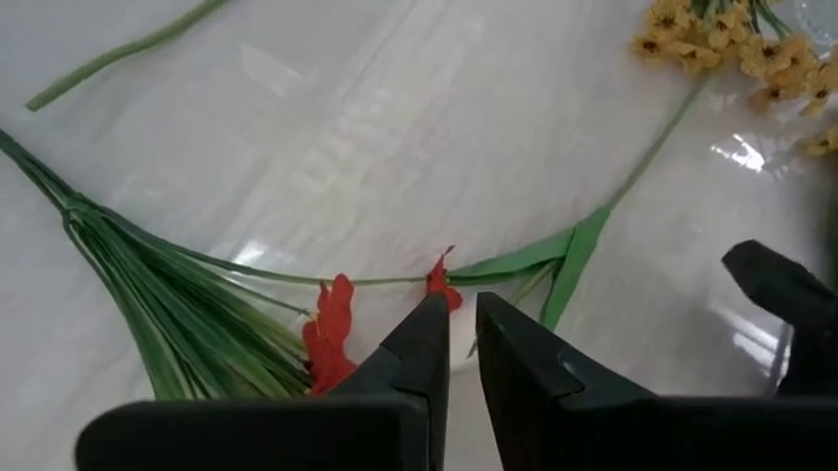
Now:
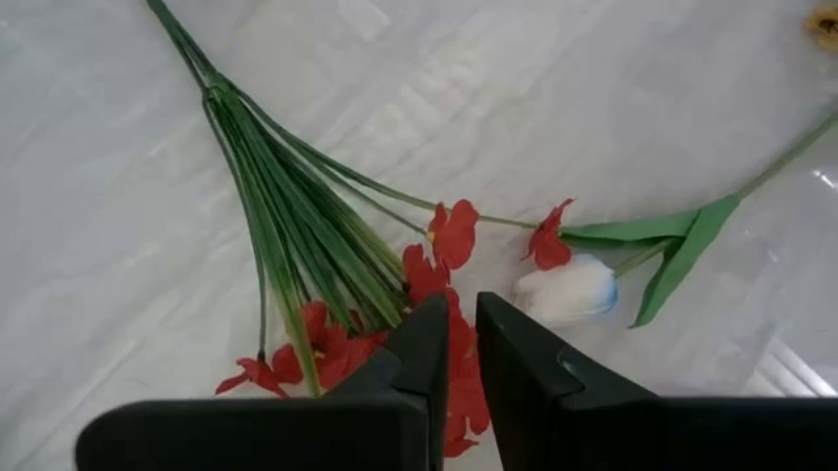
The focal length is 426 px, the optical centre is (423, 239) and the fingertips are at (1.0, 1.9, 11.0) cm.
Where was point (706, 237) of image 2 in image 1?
[585, 251]
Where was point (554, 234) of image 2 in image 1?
[442, 282]
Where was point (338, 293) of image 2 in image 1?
[236, 390]
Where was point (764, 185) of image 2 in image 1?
[628, 192]
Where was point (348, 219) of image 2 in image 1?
[239, 311]
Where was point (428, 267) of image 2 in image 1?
[322, 343]
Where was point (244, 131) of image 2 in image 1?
[111, 247]
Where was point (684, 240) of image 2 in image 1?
[564, 259]
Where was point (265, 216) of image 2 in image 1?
[148, 329]
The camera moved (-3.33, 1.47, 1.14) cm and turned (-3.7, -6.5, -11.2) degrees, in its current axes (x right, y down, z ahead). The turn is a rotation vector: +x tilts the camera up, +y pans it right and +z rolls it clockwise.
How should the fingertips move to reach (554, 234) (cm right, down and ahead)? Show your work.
Match in image 1: (442, 282)
Lens distortion: small
Corrected for the turn = (442, 282) rotated by (3.7, 6.5, 11.2) degrees = (484, 262)
Parallax in x = 484 - 554 = -70 px
Pixels from centre = 484 - 423 = 61 px
Depth = (focal length * move right - pixels from centre * move ahead) / parallax = (426 * (-3.33) - 61 * 1.14) / (-70) = (-1418.58 - 69.54) / (-70) = -1488.12 / (-70) = 21.3 cm
Right of the camera = (x - centre x) * depth / focal length = (554 - 423) * 21.3 / 426 = 6.6 cm
Down from the camera = (y - centre y) * depth / focal length = (234 - 239) * 21.3 / 426 = -0.2 cm
From the fingertips = (right, down, depth) - fingertips = (6.6, -0.2, 21.3) - (1.0, 1.9, 11.0) = (5.6, -2.1, 10.3) cm
Would closing now pinch that exact spot? no
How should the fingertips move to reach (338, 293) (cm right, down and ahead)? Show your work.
Match in image 1: (236, 390)
Lens distortion: small
Corrected for the turn = (236, 390) rotated by (3.7, 6.5, 11.2) degrees = (272, 322)
Parallax in x = 272 - 338 = -66 px
Pixels from centre = 272 - 423 = -151 px
Depth = (focal length * move right - pixels from centre * move ahead) / parallax = (426 * (-3.33) - (-151) * 1.14) / (-66) = (-1418.58 - (-172.14)) / (-66) = -1246.44 / (-66) = 18.9 cm
Right of the camera = (x - centre x) * depth / focal length = (338 - 423) * 18.9 / 426 = -3.8 cm
Down from the camera = (y - centre y) * depth / focal length = (293 - 239) * 18.9 / 426 = 2.4 cm
From the fingertips = (right, down, depth) - fingertips = (-3.8, 2.4, 18.9) - (1.0, 1.9, 11.0) = (-4.8, 0.5, 7.9) cm
Would closing now pinch that exact spot? no
